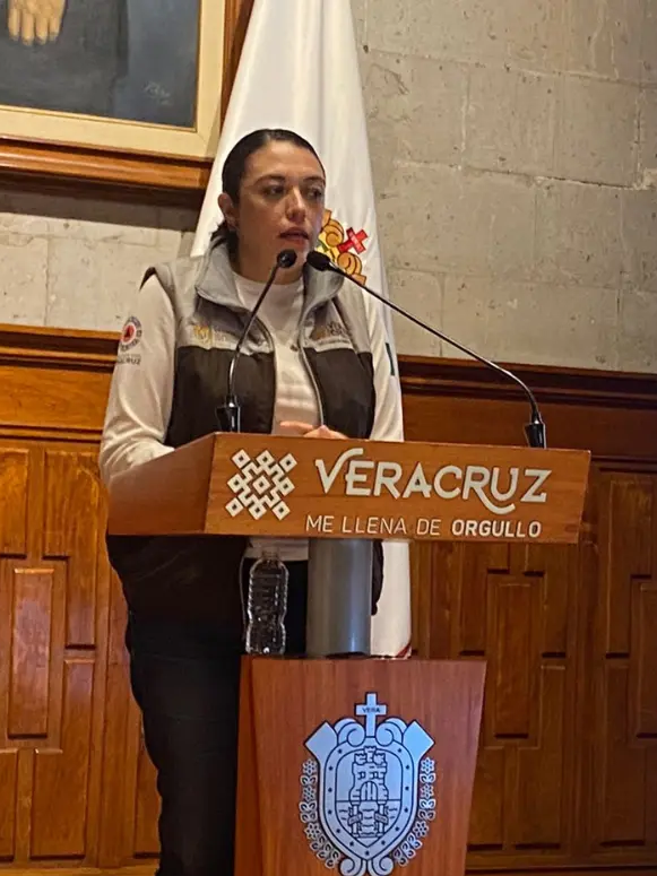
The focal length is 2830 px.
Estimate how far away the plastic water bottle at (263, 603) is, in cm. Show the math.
Edges: (267, 552), (262, 655)
Real size across the view ≈ 20.7 cm
Size in pixels = √((267 − 262)² + (655 − 552)²) = 103 px
Depth = focal length × real size / size in pixels = 2830 × 20.7 / 103 = 568.7 cm
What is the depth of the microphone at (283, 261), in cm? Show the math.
Edges: (281, 251), (224, 431)
Real size across the view ≈ 35.9 cm
Size in pixels = √((281 − 224)² + (431 − 251)²) = 189 px
Depth = focal length × real size / size in pixels = 2830 × 35.9 / 189 = 537.6 cm
